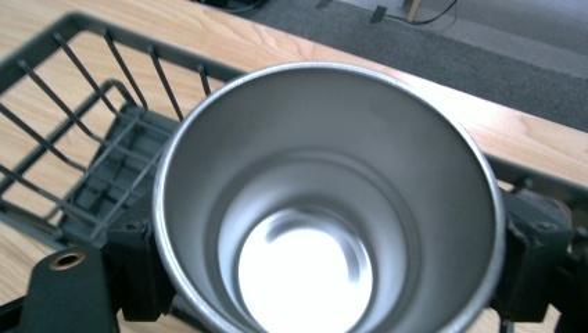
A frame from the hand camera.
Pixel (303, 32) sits 1307 mm from the camera.
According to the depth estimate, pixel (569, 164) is 227 mm from the camera.
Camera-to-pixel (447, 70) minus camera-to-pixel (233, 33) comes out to 916 mm.
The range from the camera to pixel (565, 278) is 61 mm.
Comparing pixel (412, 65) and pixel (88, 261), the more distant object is pixel (412, 65).
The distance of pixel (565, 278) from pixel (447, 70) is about 1348 mm.
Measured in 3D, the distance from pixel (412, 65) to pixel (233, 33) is 1107 mm.
